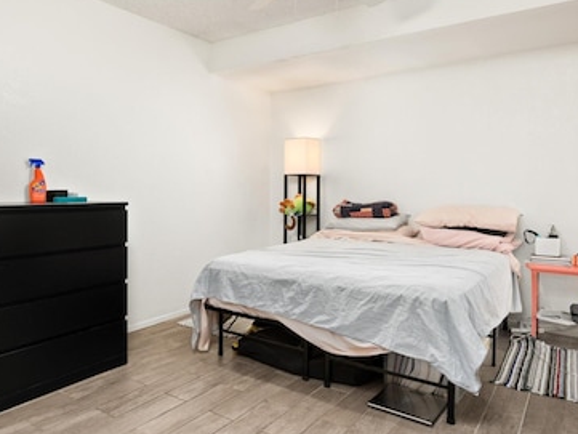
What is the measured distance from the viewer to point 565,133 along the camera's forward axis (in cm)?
396

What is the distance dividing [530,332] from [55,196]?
3619mm

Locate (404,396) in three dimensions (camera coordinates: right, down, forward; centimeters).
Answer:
(61, 97, 266)

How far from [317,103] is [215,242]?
190 cm

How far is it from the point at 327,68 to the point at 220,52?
1053 millimetres

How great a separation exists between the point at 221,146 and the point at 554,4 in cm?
293

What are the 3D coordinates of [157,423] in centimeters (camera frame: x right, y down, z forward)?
(-66, 102, 227)

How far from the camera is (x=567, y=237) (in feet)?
13.1

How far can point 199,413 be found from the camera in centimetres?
238

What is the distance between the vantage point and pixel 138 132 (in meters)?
3.70

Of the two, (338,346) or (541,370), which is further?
(541,370)

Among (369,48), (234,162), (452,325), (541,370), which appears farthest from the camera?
(234,162)

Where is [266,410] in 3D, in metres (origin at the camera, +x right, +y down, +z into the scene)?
(-0.13, 1.00, 2.44)

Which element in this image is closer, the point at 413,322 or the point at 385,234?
the point at 413,322

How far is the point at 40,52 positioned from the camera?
293 centimetres

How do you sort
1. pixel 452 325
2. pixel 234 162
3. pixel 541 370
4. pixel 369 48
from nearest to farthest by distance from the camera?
pixel 452 325 → pixel 541 370 → pixel 369 48 → pixel 234 162

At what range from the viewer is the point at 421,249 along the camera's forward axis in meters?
3.68

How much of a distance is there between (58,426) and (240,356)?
1273 millimetres

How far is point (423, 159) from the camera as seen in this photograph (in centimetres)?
456

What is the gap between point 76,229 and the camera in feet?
8.65

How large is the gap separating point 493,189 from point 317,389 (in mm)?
2539

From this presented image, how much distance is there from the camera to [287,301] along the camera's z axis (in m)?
2.71
